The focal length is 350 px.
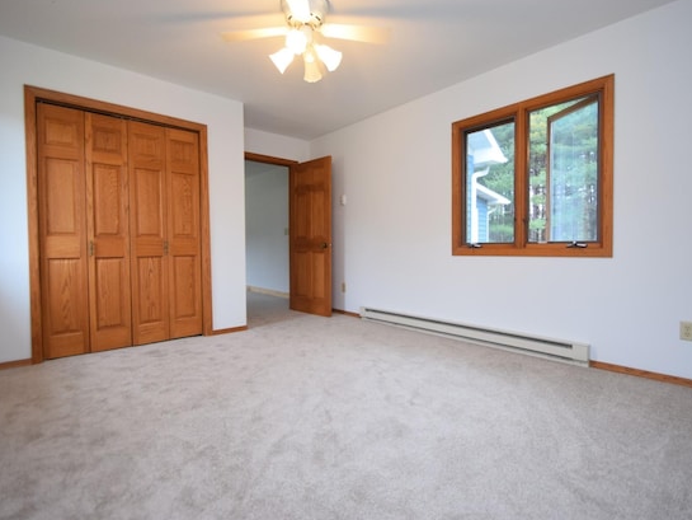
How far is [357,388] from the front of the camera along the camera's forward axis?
7.43ft

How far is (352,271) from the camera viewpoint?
4.77m

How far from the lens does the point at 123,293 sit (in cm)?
335

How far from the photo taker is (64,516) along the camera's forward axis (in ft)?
4.02

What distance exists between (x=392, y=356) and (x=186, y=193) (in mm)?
2629

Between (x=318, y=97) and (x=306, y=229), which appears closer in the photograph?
(x=318, y=97)

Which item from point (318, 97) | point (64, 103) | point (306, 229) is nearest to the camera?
point (64, 103)

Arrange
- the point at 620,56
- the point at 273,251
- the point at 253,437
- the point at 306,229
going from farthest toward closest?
the point at 273,251 → the point at 306,229 → the point at 620,56 → the point at 253,437

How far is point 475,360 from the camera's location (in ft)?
9.10

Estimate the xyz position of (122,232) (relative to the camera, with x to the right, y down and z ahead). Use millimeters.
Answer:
(-2052, -257, 3335)

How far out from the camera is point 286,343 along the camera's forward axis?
3386mm

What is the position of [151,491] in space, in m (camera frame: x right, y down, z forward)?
(-0.72, 0.87, 1.34)

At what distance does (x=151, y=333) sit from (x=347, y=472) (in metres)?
2.81

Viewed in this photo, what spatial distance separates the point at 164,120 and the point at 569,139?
3.70 meters

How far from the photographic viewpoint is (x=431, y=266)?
3762mm

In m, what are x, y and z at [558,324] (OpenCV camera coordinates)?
(1.75, 0.53, 2.76)

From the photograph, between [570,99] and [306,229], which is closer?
[570,99]

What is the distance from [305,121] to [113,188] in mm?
2309

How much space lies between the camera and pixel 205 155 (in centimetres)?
372

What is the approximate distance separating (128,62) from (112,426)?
9.83 feet

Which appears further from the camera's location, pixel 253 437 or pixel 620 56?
pixel 620 56

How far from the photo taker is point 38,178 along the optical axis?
9.73 ft

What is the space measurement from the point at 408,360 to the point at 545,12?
2717 mm
